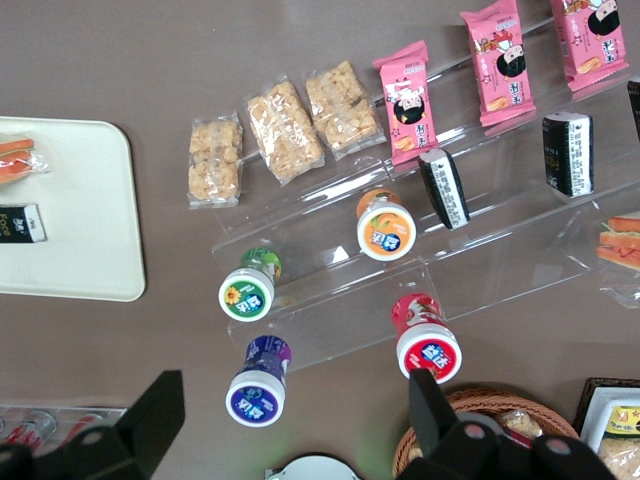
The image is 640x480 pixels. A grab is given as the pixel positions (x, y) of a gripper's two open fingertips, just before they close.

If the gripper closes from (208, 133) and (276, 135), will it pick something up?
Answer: No

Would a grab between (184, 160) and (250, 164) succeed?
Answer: Yes

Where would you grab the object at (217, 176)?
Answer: [[186, 164], [249, 171]]

